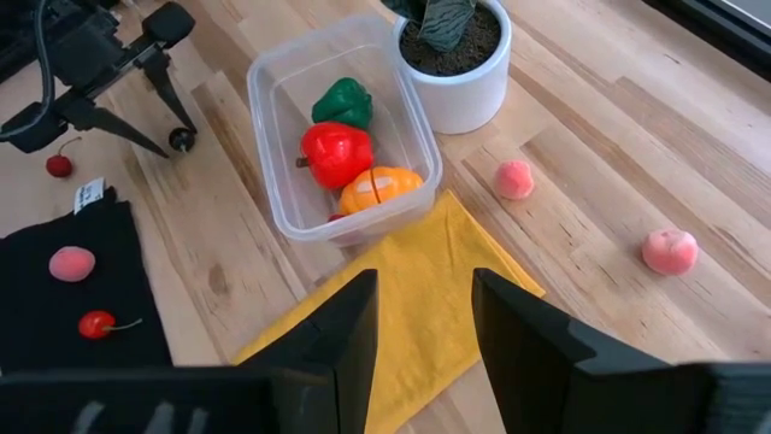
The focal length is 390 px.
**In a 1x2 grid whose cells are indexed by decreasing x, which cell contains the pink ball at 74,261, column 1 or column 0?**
column 1

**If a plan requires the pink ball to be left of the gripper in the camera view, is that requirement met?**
yes

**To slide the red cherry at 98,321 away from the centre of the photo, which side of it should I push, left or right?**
right

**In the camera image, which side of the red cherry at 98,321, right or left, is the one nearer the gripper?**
right

